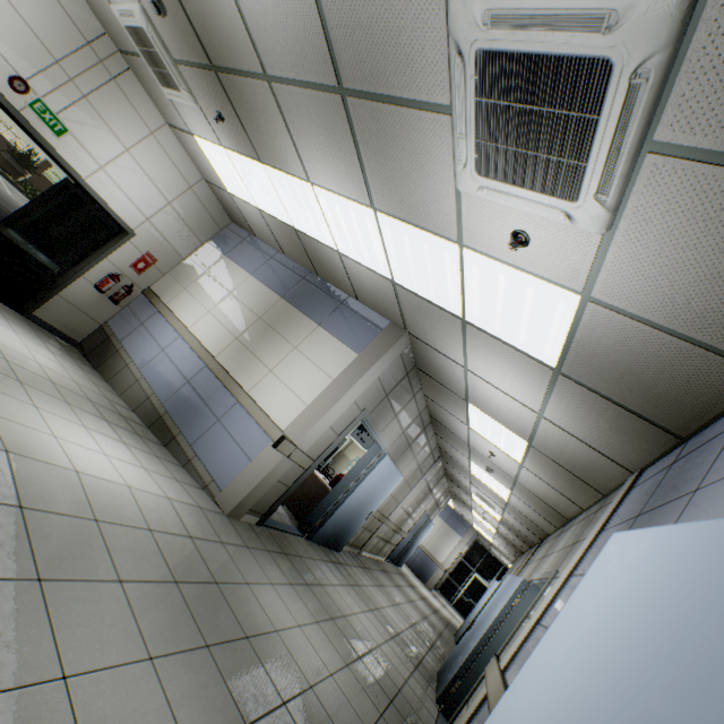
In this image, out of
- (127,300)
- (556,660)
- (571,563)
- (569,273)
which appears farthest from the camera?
(127,300)

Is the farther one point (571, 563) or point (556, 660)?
point (571, 563)

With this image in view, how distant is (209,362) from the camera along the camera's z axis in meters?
5.69

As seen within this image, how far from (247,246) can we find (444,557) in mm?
15471

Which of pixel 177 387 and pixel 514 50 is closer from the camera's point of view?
pixel 514 50

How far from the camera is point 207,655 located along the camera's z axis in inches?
90.1

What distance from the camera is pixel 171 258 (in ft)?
23.8

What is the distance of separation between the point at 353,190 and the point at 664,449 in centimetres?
349

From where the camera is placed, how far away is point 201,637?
2377 millimetres

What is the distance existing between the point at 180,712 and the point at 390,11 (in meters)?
3.81

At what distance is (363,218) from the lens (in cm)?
371

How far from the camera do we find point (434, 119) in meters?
2.23

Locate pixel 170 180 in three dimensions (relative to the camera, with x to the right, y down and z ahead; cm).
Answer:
(-347, -329, 655)

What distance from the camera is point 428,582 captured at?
52.1 ft

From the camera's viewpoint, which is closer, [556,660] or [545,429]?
[556,660]

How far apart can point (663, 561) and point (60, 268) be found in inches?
326

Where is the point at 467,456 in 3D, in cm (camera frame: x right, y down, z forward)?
(226, 202, 773)

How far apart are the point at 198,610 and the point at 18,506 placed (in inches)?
52.4

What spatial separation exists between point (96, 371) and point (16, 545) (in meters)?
5.34

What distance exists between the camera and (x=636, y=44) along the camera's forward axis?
1317 millimetres

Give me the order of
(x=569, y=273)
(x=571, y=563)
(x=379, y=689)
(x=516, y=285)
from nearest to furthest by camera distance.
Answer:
(x=569, y=273), (x=516, y=285), (x=571, y=563), (x=379, y=689)

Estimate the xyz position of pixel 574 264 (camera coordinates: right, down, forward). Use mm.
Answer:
(1328, -612, 2266)

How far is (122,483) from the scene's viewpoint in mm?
3107
